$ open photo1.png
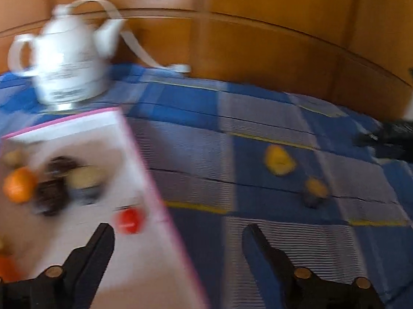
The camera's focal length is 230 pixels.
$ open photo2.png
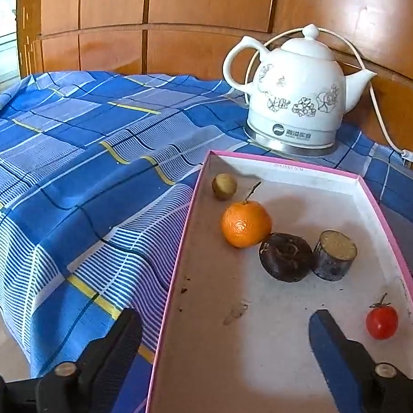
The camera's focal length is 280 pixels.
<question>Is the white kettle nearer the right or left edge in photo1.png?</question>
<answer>Left.</answer>
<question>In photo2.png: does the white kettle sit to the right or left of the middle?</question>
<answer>Right.</answer>
